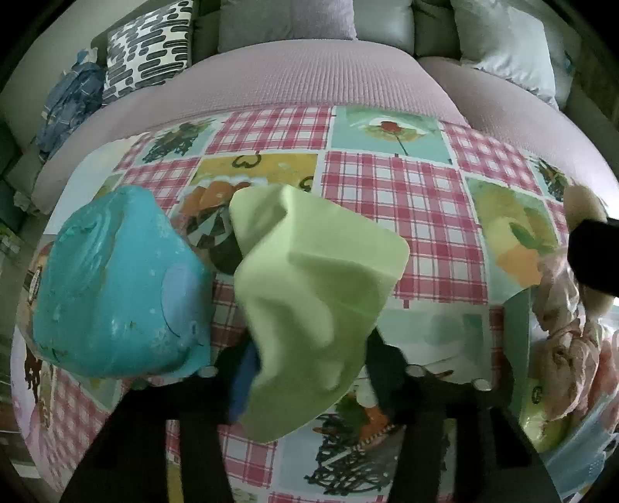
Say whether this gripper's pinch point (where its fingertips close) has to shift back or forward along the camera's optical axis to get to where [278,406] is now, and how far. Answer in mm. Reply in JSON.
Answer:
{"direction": "back", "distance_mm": 25}

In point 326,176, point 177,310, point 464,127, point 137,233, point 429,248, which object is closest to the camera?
point 137,233

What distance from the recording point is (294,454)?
96mm

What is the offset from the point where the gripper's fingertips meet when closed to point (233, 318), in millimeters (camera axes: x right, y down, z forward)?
(-44, -4, 2)

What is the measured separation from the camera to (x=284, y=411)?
104 millimetres

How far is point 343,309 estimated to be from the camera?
118 mm

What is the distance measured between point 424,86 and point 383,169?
282 mm

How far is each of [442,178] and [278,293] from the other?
16.0cm

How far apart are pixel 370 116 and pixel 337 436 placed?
27.1 cm

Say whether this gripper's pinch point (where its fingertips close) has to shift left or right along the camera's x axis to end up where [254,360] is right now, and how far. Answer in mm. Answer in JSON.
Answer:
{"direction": "left", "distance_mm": 24}

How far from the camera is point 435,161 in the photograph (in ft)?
0.57

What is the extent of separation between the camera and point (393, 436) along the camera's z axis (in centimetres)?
9.5

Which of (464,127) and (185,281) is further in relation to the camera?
(464,127)

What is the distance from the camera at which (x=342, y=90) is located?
0.26 metres

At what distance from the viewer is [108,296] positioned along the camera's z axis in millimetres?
54

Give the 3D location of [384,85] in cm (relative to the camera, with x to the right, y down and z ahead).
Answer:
(11.3, -26.9, 26.5)

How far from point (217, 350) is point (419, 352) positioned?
11.4 cm

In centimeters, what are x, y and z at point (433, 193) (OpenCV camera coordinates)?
(9.6, -5.6, 15.9)

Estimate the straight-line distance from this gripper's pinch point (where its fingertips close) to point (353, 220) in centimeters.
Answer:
7.3

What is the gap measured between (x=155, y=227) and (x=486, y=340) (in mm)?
182

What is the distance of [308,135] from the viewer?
0.20 m

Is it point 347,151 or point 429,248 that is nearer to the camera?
point 429,248

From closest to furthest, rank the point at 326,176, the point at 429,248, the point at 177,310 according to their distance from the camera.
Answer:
the point at 177,310 < the point at 429,248 < the point at 326,176

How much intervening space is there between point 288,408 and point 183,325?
0.215ft

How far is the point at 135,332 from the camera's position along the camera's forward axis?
6.5cm

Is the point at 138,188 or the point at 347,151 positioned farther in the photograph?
the point at 347,151

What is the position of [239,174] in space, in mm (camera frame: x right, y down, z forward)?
(-58, -77, 183)
